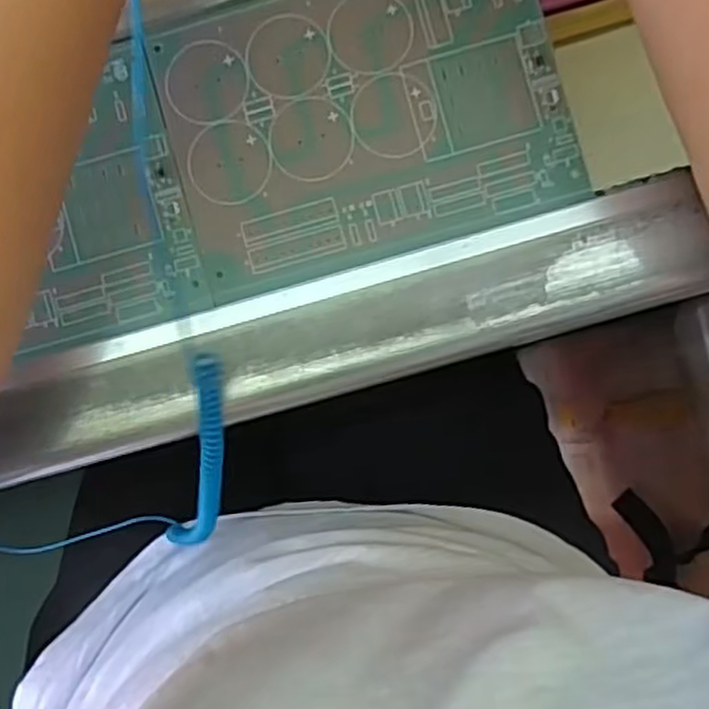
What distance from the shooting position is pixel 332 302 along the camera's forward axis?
329mm

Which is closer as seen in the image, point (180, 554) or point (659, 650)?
point (659, 650)

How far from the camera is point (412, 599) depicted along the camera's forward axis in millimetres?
323

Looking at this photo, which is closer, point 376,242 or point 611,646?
point 611,646

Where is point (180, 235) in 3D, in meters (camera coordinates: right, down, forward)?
(-0.078, -0.052, 0.336)

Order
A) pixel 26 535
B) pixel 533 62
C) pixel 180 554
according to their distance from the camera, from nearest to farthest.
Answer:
pixel 533 62
pixel 180 554
pixel 26 535

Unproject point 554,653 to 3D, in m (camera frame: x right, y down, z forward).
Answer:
(0.070, 0.108, 0.283)

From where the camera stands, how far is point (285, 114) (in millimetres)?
345

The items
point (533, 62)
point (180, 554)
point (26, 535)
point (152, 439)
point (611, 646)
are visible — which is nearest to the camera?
point (611, 646)

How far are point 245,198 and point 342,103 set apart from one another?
5.9cm

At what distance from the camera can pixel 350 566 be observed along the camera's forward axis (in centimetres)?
39.1

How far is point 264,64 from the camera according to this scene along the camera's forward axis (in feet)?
1.136

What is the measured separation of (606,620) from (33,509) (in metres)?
0.398

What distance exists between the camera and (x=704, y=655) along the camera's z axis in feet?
0.911

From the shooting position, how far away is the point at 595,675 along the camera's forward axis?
27.6 centimetres

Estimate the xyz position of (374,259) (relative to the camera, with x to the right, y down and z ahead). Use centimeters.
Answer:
(0.6, -4.0, 33.9)

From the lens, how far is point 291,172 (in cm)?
34.3

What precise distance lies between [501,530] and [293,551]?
137 millimetres

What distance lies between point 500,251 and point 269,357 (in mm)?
104

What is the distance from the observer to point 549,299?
1.097 feet

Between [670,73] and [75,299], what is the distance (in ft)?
0.815

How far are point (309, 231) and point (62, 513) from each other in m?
0.333

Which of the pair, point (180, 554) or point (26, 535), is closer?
point (180, 554)
